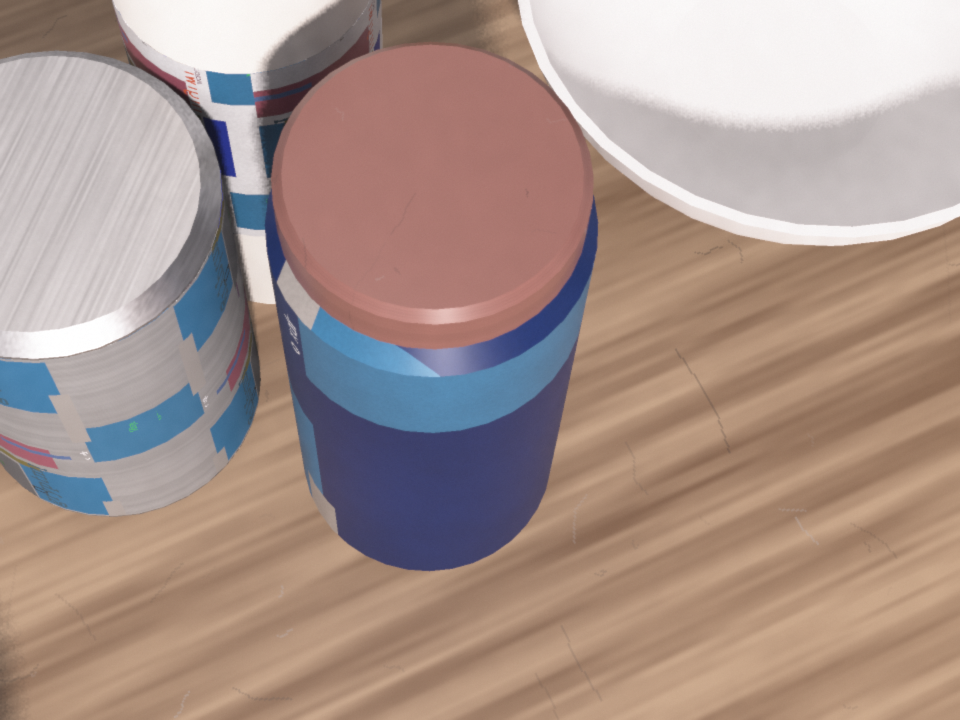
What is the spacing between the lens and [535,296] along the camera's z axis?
315 mm

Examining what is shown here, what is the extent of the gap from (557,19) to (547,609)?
0.535ft

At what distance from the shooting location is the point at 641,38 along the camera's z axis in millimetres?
508

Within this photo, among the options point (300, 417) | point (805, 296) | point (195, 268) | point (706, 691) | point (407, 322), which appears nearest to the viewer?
point (407, 322)

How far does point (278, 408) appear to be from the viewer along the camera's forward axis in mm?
464

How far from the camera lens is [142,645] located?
437mm

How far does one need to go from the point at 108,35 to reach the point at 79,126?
0.486 ft

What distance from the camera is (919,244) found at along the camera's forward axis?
49.0 centimetres

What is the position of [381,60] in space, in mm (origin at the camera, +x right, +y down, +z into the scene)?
(-19, -57, 329)

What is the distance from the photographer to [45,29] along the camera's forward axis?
0.509 meters

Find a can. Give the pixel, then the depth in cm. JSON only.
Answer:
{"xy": [115, 290], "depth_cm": 35.5}

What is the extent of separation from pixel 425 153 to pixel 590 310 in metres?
0.164

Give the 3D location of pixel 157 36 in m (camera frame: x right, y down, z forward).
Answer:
(-0.068, -0.068, 0.366)

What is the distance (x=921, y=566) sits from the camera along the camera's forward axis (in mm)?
452

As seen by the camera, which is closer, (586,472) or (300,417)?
(300,417)

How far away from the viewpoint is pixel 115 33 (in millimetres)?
509

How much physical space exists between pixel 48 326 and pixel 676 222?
0.202 m

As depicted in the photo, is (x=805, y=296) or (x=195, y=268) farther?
(x=805, y=296)
